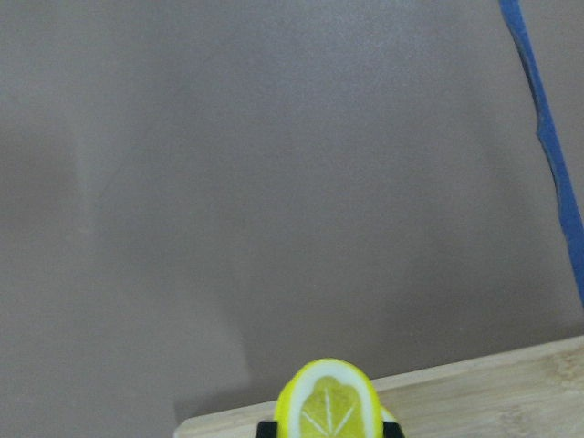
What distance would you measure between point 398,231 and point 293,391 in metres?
0.104

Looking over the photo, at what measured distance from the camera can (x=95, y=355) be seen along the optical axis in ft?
0.758

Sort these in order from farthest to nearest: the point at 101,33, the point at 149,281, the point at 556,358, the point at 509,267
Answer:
the point at 101,33
the point at 149,281
the point at 509,267
the point at 556,358

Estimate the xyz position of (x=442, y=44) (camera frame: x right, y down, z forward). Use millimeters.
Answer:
(80, -93, 227)

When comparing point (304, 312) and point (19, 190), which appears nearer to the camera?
point (304, 312)

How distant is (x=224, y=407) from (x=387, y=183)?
0.145 m

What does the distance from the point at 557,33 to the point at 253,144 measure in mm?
171

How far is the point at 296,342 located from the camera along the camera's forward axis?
0.219 meters

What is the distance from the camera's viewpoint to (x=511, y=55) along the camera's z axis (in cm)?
22.2

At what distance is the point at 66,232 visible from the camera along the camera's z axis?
241 mm

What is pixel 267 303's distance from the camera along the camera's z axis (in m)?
0.223

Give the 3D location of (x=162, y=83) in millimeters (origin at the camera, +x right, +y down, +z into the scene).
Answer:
(-76, -78, 245)

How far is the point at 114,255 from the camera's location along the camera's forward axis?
236 mm

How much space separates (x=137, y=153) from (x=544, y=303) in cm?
22.9

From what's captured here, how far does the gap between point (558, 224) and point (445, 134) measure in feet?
0.233

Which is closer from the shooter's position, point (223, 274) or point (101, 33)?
point (223, 274)

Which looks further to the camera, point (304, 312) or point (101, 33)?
point (101, 33)

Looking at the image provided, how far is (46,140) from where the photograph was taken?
25.0 cm

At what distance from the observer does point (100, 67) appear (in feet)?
0.822

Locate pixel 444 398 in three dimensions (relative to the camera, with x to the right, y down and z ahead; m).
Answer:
(0.070, 0.083, 0.194)

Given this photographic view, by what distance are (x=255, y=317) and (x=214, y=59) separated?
147 millimetres

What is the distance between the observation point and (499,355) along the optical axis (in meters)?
0.201

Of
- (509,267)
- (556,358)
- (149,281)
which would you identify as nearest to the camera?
(556,358)
